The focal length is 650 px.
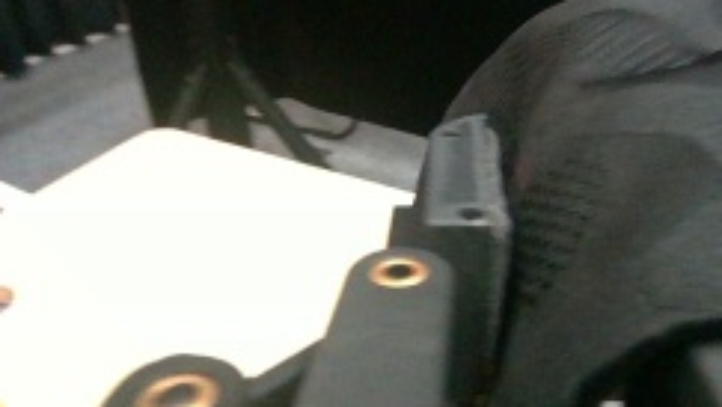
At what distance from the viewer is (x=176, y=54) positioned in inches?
59.85

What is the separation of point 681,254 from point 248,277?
0.430 meters

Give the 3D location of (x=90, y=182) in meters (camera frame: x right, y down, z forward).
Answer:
(-0.232, -0.020, 0.594)

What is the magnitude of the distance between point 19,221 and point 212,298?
19.9 cm

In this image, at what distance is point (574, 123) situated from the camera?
0.089 meters

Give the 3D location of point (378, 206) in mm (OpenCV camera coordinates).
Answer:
(16, 2, 541)

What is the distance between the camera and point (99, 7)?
7.784 feet

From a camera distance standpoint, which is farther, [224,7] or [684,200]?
[224,7]

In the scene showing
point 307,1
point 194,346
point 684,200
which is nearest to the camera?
point 684,200

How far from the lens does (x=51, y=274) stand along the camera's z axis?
49.5cm

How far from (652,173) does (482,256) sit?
0.080 feet

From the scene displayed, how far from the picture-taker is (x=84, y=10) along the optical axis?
2325 mm

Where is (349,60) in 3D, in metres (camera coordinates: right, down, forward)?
(-0.023, -0.305, 1.370)

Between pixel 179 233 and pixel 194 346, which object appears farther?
pixel 179 233

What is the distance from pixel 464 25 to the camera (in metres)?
1.165

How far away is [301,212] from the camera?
540 mm

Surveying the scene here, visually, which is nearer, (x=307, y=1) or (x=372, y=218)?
(x=372, y=218)

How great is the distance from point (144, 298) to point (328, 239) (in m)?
0.134

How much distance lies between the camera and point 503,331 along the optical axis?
0.279 feet

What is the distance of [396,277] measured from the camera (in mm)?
77

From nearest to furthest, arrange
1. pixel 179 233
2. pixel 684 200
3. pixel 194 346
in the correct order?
pixel 684 200, pixel 194 346, pixel 179 233

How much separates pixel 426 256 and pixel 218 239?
1.498ft

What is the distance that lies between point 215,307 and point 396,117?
982mm
